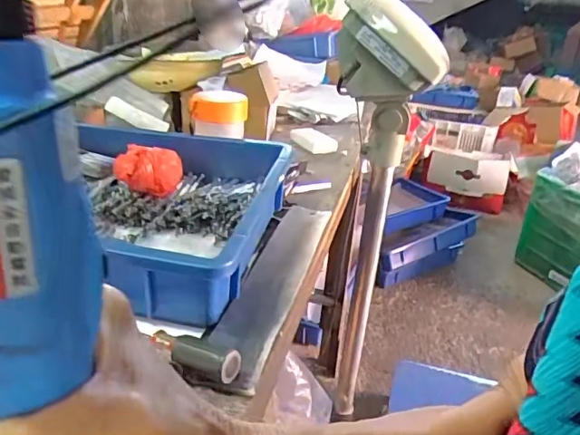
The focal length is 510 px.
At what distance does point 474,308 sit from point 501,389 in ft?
5.205

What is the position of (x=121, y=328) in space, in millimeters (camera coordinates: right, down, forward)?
(-51, 34, 155)

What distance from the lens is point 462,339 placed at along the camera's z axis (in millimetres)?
1561

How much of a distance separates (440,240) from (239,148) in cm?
136.9

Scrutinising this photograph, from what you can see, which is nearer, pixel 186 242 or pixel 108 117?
pixel 186 242

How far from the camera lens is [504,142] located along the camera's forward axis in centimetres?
268.3

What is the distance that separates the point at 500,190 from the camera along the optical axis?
2576 millimetres

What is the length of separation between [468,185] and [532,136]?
494 millimetres

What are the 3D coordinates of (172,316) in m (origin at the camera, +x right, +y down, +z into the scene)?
(-0.101, 0.085, 0.437)

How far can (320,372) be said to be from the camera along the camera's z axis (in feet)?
4.676

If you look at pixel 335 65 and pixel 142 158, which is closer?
pixel 142 158

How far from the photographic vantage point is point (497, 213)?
2.630 meters

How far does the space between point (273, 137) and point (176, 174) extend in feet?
1.600

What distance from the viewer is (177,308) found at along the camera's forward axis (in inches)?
17.00

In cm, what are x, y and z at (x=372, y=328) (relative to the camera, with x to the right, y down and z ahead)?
(25.9, 35.1, 161.4)

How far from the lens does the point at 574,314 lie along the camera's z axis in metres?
0.194

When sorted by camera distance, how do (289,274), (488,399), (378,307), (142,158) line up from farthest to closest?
(378,307) → (142,158) → (289,274) → (488,399)

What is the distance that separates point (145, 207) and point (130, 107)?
1.396ft

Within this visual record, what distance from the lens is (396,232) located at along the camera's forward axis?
1986 mm

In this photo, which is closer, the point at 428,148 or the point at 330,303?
the point at 330,303

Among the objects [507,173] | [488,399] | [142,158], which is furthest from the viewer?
[507,173]

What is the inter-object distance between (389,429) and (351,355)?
2.753 feet

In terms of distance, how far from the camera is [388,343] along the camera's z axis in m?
1.534
